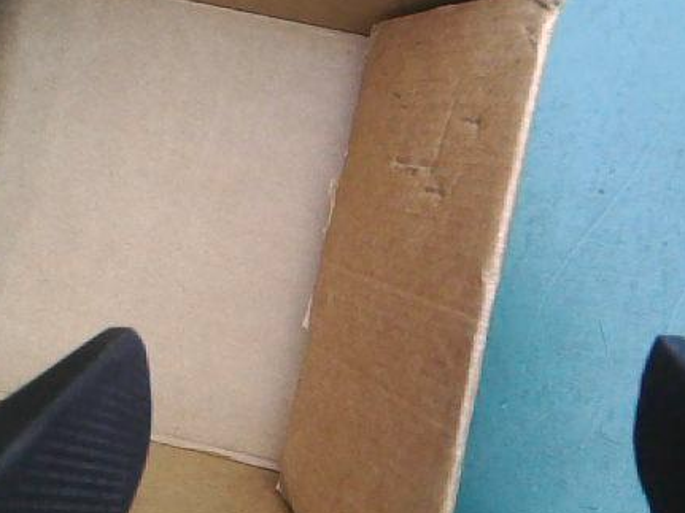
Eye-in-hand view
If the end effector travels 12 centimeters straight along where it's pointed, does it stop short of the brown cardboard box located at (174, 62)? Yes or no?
Yes

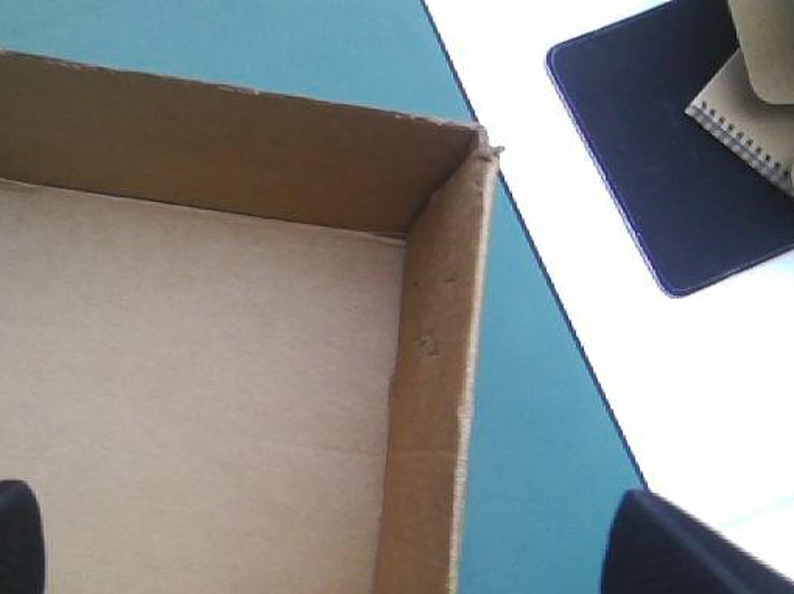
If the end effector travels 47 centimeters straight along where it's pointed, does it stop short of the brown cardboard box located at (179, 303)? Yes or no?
No

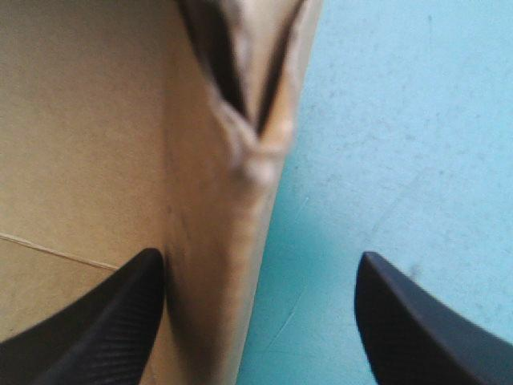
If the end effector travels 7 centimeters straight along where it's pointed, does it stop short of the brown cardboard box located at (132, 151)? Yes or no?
Yes

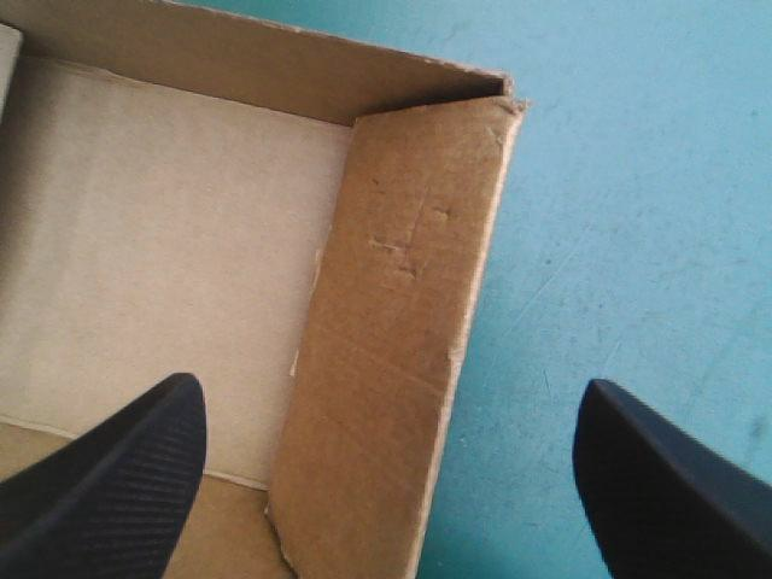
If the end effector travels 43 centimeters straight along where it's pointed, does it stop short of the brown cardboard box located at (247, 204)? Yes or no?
No

